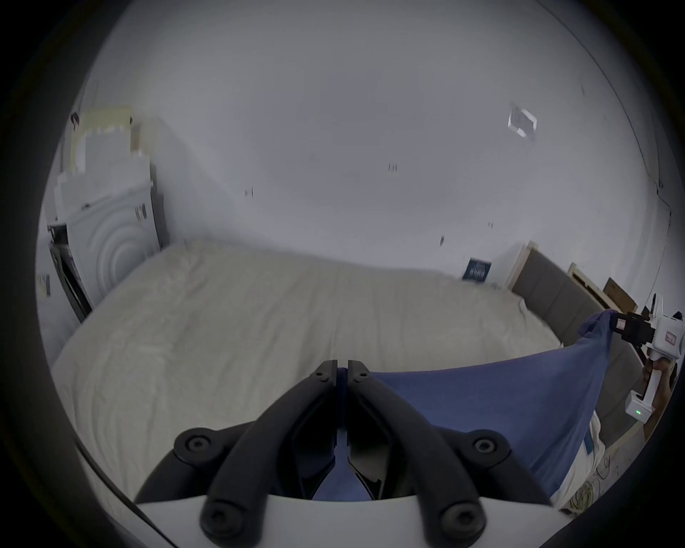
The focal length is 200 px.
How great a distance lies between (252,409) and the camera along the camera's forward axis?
13.13 inches

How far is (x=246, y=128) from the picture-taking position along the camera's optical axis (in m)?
0.69

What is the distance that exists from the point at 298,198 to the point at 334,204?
0.558 feet

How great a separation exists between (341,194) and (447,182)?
1.649 feet

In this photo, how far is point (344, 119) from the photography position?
689mm

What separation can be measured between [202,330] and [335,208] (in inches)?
28.60

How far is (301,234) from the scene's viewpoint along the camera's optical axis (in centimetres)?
96.6

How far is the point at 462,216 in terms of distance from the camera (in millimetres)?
883

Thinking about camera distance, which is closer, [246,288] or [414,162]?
[246,288]

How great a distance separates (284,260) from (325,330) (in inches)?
17.53

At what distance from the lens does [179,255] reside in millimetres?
743

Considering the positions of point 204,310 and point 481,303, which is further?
point 481,303

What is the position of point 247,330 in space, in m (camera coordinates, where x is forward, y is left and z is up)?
(0.511, 0.266, -0.156)

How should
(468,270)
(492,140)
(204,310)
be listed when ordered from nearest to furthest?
(204,310), (492,140), (468,270)

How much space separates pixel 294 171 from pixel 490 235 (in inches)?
42.19

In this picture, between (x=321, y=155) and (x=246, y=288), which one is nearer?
(x=246, y=288)

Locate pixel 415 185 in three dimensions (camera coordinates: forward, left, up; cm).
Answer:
(82.6, -33.2, 40.7)

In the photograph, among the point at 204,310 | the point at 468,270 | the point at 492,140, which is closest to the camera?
the point at 204,310

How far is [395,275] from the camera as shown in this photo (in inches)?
36.11

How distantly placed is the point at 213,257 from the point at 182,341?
0.47 metres

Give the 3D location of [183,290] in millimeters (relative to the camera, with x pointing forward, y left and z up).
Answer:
(573, 570, -58)

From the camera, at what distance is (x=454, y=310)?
739 millimetres

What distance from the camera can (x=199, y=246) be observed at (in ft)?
2.75
